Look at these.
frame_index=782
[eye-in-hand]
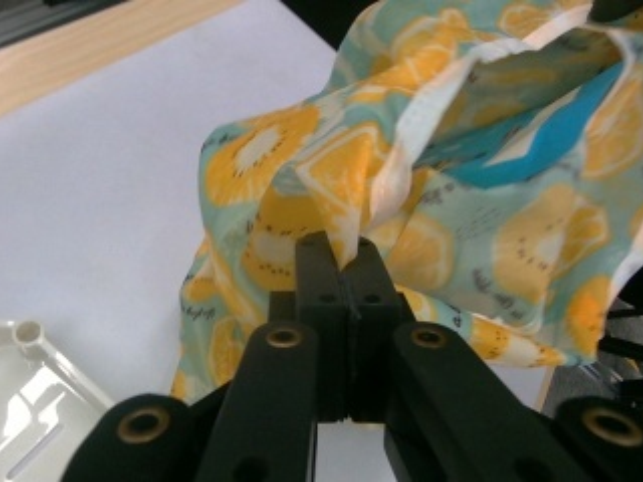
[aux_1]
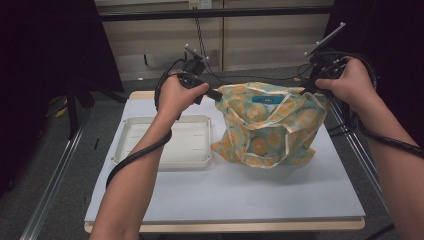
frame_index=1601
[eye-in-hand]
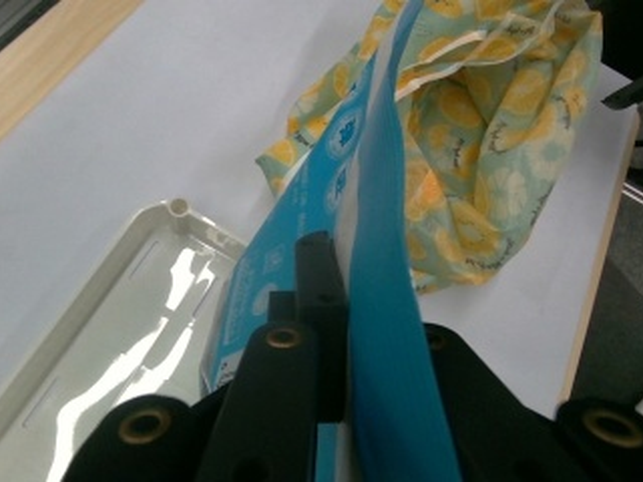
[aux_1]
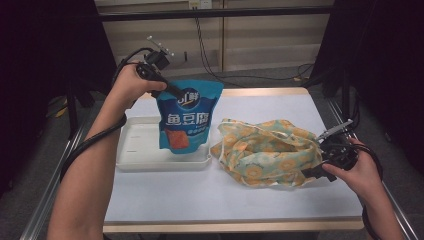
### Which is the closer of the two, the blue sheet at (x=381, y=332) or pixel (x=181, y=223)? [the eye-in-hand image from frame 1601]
The blue sheet at (x=381, y=332) is in front.

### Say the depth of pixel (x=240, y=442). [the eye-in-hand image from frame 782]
Maybe 5.1 cm.

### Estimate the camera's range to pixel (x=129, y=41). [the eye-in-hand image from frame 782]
40.7 cm, roughly.

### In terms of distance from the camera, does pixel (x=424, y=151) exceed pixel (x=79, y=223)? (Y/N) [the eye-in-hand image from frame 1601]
Y

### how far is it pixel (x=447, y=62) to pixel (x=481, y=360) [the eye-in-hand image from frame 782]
approx 9.2 cm

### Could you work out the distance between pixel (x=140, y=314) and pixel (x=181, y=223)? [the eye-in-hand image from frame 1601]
It comes to 7.3 cm.

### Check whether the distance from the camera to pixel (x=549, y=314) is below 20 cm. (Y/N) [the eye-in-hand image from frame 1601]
N

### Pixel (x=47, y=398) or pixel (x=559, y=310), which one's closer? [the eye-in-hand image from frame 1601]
pixel (x=47, y=398)

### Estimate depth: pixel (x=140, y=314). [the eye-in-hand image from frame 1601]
It's roughly 31.1 cm from the lens.

